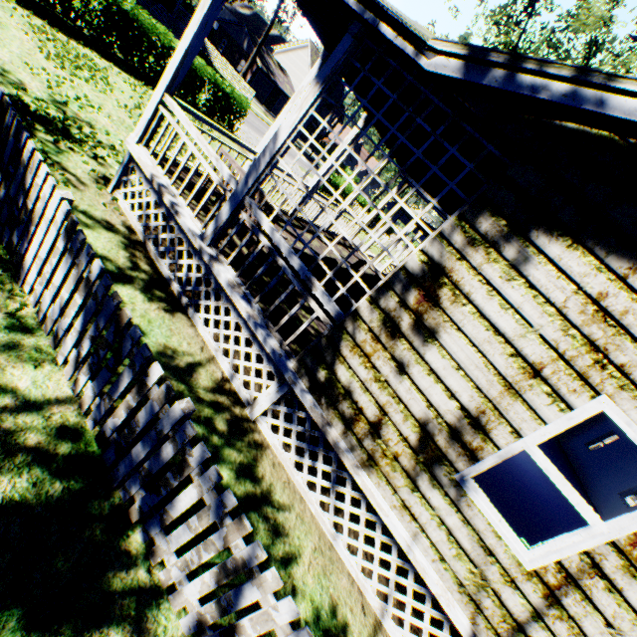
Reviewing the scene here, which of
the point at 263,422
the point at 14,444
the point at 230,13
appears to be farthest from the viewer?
the point at 230,13

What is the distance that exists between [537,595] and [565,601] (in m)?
0.22

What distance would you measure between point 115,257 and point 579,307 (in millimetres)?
5949

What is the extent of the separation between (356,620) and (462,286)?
4034 millimetres

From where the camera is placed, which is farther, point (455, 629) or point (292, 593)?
point (455, 629)

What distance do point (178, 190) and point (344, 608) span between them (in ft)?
21.8

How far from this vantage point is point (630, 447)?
14734mm

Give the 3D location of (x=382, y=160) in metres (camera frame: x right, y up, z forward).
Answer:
(0.74, 1.81, 3.66)

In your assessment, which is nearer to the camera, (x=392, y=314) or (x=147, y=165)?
(x=392, y=314)

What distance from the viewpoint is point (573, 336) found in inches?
113

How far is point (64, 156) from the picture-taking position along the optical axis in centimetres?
575

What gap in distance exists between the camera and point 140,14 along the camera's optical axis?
1146cm

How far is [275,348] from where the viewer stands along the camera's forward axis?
4309 mm

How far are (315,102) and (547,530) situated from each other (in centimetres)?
981

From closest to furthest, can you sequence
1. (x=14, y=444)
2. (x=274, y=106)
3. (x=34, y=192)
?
(x=14, y=444) < (x=34, y=192) < (x=274, y=106)

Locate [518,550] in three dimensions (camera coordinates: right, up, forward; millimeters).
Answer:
(1978, -2303, 3156)

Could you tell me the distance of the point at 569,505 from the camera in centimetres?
1033

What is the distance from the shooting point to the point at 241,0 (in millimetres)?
70688

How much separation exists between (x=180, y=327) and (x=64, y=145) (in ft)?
14.5

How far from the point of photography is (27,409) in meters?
2.89

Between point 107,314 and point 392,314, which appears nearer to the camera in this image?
point 107,314

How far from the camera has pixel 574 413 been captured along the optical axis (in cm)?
289

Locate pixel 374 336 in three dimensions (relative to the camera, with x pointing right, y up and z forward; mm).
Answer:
(660, -216, 3738)
